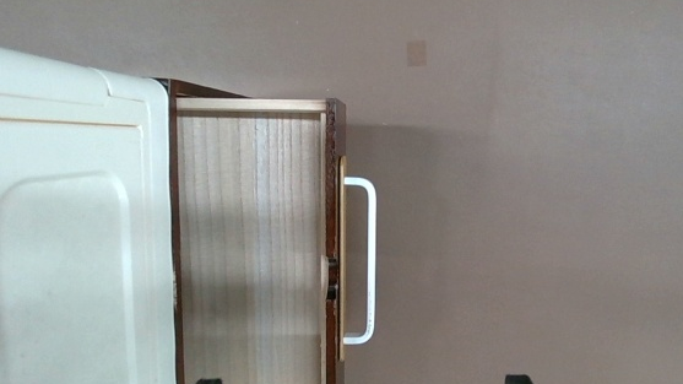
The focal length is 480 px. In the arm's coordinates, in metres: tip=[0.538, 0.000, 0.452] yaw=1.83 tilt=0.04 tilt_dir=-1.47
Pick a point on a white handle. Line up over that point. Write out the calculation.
White handle: pixel (352, 337)
Spot straight below the gripper: (399, 194)
Gap right in the picture ≈ -0.045 m
Gap up in the picture ≈ -0.129 m
Picture right, in the arm's axes = (cos(yaw), sin(yaw)) = (cos(1.83), sin(1.83)) = (-0.256, 0.967)
Picture up, in the arm's axes = (-sin(yaw), cos(yaw)) = (-0.967, -0.256)
Move = gap right × picture right + gap up × picture up = -0.045 × (-0.256, 0.967) + (-0.129) × (-0.967, -0.256) = (0.136, -0.010) m
Target = tip + move = (0.538, 0.000) + (0.136, -0.010) = (0.674, -0.010) m
Length of the move = √(0.136² + (-0.010)²) = 0.136 m
Lined up before moving (within 0.02 m)? 0.136 ≥ 0.02, so no
